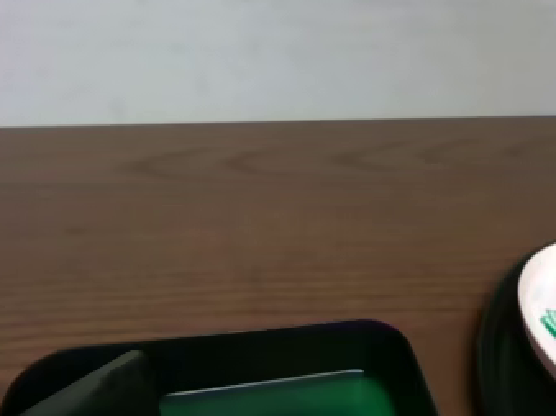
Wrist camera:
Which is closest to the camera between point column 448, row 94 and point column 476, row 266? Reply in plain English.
That would be point column 476, row 266.
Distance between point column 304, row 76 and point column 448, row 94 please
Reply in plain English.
About 7.4 inches, straight-line.
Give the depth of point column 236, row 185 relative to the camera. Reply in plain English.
I'd estimate 20.1 inches.
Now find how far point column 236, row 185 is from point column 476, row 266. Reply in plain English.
Around 9.1 inches, point to point.
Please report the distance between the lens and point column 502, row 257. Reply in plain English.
The camera is 16.1 inches from point column 502, row 257.
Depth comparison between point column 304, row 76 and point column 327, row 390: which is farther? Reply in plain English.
I'd go with point column 304, row 76.
